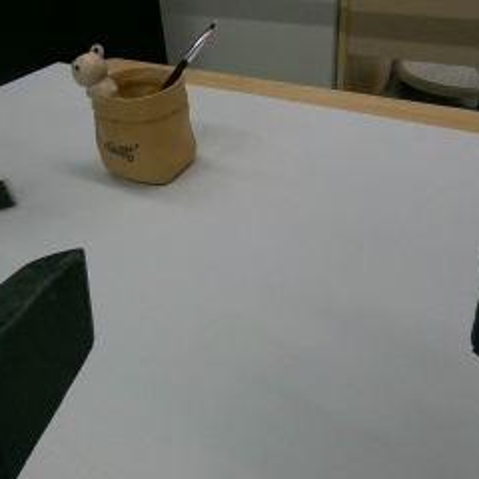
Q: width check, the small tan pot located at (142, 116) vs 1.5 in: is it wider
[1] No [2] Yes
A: [2] Yes
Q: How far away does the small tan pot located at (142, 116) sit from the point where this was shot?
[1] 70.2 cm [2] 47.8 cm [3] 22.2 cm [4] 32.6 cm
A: [4] 32.6 cm
